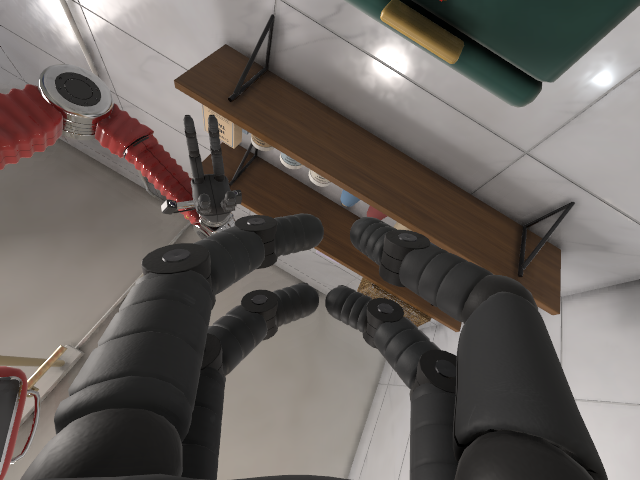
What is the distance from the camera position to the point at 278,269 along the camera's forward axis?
5.612ft

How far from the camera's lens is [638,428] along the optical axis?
1.841 ft

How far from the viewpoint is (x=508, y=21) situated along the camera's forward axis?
11.8 centimetres

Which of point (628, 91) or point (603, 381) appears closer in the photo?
point (628, 91)

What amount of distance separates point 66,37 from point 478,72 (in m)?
1.359

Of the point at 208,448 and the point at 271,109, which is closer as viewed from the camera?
the point at 208,448

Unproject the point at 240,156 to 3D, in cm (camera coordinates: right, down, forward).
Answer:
(-27.0, -28.3, 95.6)

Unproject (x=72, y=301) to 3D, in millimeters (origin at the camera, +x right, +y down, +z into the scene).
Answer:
(-1192, 296, 1356)

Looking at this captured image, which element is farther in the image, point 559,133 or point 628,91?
point 559,133

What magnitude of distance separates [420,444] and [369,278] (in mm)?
842

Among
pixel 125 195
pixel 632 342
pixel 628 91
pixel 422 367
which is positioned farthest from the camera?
pixel 125 195

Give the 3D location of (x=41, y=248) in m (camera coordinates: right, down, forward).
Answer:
(-1.395, 0.043, 1.410)

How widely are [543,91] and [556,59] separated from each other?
0.508 metres

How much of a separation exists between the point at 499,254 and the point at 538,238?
0.517 ft

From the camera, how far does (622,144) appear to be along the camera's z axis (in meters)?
0.503

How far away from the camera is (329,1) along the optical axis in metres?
0.531

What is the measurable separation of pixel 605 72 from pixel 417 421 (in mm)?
637

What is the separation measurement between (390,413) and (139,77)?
1703mm

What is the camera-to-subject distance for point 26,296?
4.313 feet

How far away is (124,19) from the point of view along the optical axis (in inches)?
30.54

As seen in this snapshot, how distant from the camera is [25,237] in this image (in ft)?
4.627

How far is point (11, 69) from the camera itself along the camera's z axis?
1.273 metres

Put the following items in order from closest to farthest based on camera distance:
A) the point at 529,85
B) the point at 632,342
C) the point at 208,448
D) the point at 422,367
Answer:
the point at 208,448 → the point at 422,367 → the point at 529,85 → the point at 632,342
